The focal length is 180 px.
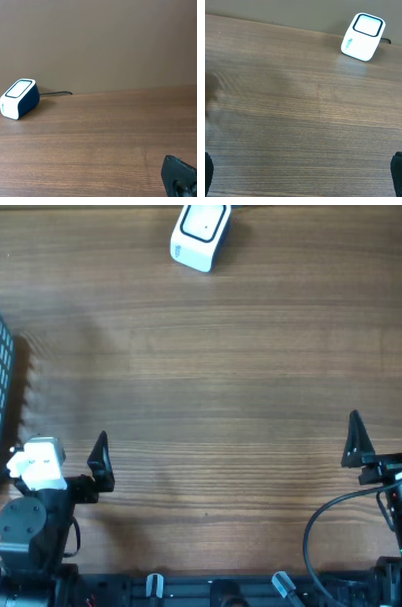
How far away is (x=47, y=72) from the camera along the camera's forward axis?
1.996 feet

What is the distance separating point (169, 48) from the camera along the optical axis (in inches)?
22.25

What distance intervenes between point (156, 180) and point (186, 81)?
41.3cm

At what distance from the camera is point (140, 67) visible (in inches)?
23.40

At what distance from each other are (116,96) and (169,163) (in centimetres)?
50.0

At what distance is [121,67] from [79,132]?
272 millimetres

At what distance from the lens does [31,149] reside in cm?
39.1

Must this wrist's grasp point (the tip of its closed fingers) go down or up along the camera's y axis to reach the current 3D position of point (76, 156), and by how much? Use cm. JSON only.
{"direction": "down", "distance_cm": 8.5}

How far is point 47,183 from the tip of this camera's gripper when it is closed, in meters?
0.254

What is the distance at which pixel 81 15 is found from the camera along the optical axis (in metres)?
0.523

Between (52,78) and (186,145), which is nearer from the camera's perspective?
(186,145)

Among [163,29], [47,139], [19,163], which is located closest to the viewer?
[19,163]

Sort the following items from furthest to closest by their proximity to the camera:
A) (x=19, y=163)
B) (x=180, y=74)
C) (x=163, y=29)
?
(x=180, y=74)
(x=163, y=29)
(x=19, y=163)

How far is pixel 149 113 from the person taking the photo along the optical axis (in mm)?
488

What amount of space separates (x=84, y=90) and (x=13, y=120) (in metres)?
0.260

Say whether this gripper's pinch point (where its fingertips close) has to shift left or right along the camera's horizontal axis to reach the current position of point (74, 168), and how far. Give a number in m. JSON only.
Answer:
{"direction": "left", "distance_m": 0.035}

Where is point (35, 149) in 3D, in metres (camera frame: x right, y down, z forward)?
(-0.143, 0.115, 0.390)

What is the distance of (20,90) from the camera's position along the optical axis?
1.736 ft

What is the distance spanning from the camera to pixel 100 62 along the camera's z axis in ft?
1.931

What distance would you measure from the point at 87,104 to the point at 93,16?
267 mm

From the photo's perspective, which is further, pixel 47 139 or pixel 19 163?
pixel 47 139

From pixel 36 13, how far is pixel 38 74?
196mm

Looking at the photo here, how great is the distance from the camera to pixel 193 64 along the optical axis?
0.587 m

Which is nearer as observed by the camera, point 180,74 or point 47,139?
point 47,139

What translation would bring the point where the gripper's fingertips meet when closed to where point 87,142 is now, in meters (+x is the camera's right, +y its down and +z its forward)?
(-0.014, 0.064, 0.303)

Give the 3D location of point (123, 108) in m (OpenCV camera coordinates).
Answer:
(0.069, 0.027, 0.520)

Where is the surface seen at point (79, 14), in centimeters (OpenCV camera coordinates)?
(-5.7, -25.0, 52.2)
